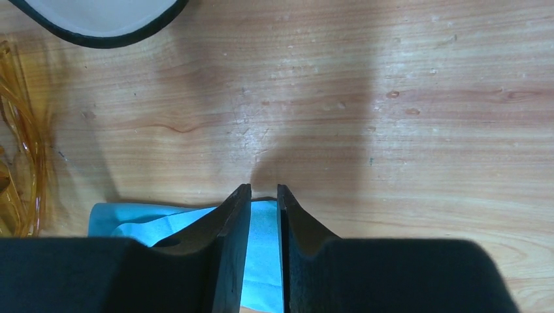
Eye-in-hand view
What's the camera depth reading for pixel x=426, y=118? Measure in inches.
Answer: 4.7
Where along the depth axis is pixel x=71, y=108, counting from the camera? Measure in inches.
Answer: 6.4
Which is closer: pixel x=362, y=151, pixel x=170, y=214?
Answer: pixel x=362, y=151
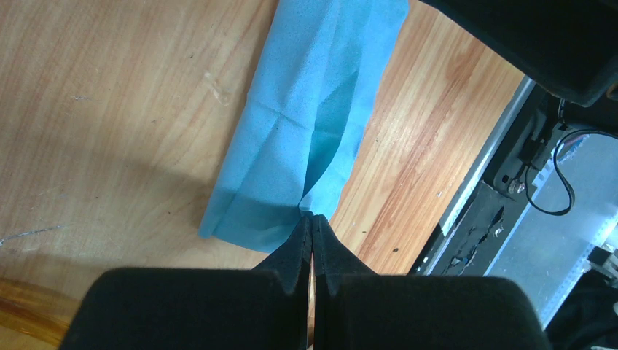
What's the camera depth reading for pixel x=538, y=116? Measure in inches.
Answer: 9.6
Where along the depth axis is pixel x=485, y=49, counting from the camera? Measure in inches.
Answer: 7.4
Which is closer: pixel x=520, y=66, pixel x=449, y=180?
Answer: pixel x=520, y=66
